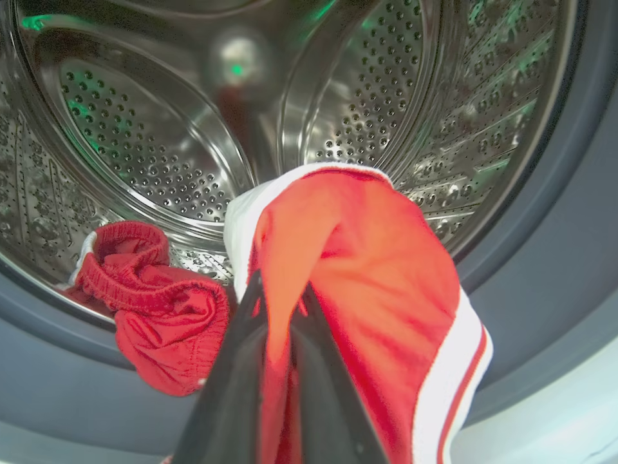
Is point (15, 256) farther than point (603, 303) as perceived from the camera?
Yes

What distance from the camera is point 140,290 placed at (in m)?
0.179

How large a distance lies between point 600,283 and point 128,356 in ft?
0.728

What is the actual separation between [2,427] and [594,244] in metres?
0.261

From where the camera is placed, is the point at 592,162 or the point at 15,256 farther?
the point at 15,256

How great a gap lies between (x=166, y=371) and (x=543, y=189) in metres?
0.215

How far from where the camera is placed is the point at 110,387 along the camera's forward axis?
0.167 m

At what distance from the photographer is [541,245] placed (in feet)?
0.489

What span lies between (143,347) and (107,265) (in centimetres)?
6.2

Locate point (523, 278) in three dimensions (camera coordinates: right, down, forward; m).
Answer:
(0.099, 0.022, 0.153)

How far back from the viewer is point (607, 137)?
4.90 inches

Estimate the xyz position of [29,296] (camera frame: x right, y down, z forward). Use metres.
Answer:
(-0.162, 0.038, 0.164)

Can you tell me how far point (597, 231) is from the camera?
12.6cm

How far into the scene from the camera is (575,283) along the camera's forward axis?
0.431 feet

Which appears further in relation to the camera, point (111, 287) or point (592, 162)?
point (111, 287)

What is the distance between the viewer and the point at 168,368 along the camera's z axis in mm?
173

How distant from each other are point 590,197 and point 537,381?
78 mm

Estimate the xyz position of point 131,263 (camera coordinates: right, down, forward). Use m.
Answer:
(-0.115, 0.021, 0.191)

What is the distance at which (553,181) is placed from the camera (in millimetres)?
146

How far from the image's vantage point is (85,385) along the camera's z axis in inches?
6.32
